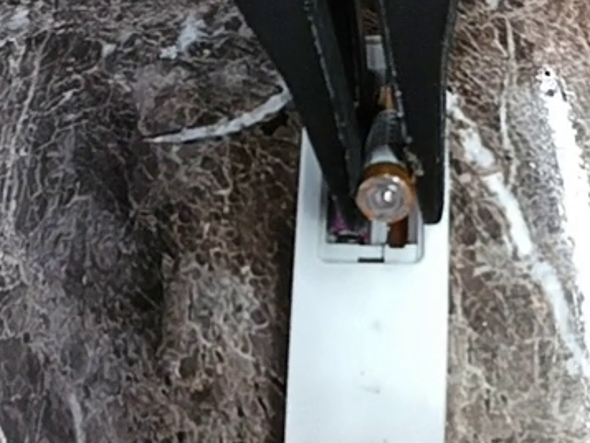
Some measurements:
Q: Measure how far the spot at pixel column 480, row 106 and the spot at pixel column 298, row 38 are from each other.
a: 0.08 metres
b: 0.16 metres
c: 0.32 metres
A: a: 0.08 metres
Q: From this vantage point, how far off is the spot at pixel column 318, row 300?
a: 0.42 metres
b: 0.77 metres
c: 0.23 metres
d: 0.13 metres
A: d: 0.13 metres
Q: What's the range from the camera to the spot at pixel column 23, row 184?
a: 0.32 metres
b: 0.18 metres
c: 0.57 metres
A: b: 0.18 metres
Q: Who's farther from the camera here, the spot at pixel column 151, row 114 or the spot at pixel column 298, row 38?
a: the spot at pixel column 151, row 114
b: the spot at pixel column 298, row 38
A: a: the spot at pixel column 151, row 114
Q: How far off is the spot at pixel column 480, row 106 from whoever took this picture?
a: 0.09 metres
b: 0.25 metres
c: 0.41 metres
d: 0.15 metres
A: d: 0.15 metres
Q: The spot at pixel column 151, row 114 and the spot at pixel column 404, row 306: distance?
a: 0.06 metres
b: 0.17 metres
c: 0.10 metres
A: c: 0.10 metres
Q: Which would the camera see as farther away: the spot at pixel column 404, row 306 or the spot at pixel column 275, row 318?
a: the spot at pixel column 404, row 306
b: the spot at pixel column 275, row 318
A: b: the spot at pixel column 275, row 318
